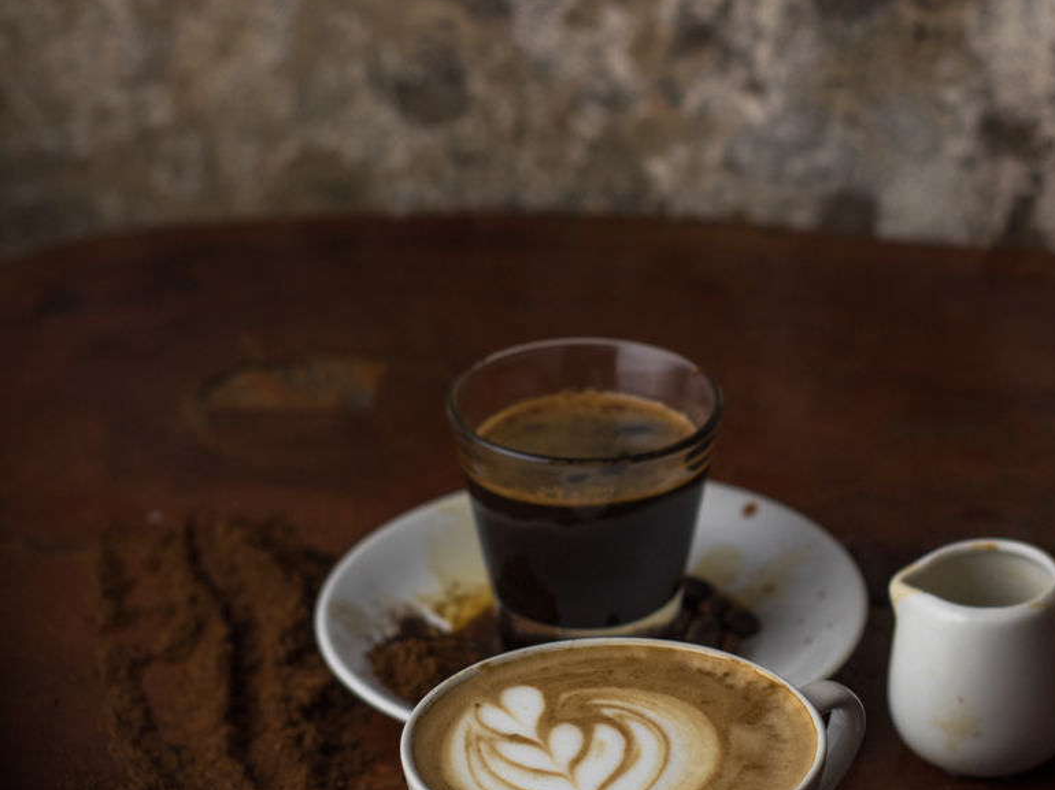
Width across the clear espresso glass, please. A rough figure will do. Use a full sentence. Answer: The true width of the clear espresso glass is 0.07 m.
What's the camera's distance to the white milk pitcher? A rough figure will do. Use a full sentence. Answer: The camera sees the white milk pitcher at a depth of 0.60 m.
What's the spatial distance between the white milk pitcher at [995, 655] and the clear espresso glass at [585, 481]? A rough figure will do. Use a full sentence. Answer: The real-world distance between the white milk pitcher at [995, 655] and the clear espresso glass at [585, 481] is approximately 0.12 m.
